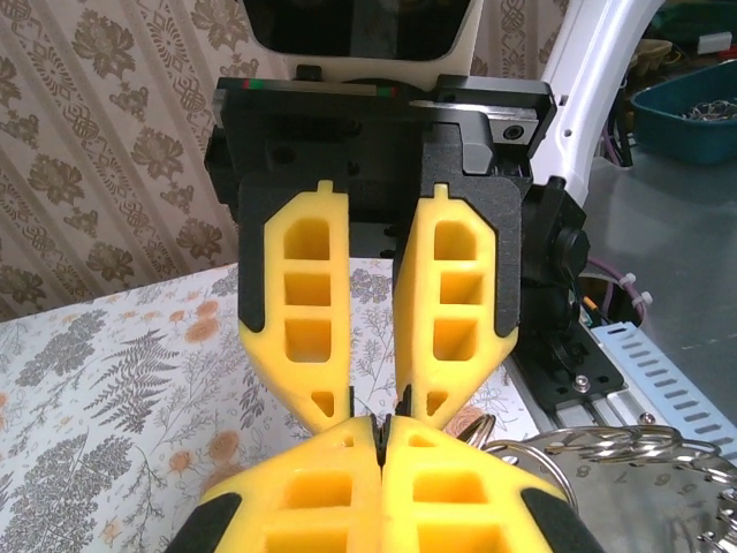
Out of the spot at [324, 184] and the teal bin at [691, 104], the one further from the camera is the teal bin at [691, 104].
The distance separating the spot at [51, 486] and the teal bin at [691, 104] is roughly 96.7 centimeters.
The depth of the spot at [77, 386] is 49.4 centimeters.
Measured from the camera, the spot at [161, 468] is 38.7 centimeters away.
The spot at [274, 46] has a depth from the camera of 10.6 centimeters.
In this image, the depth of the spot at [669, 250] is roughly 48.1 centimeters.
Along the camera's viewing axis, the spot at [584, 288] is 46.7 centimeters out.
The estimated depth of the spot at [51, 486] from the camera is 39.4 centimeters.
